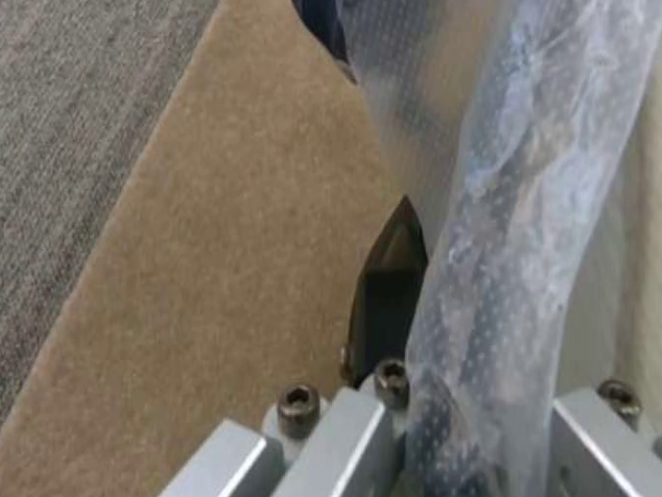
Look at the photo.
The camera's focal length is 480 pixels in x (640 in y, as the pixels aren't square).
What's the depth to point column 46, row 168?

47.3 cm

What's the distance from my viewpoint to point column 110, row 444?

38.7 cm

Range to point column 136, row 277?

44.1 cm

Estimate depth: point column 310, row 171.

50.5 cm

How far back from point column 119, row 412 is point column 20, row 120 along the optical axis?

9.0 cm

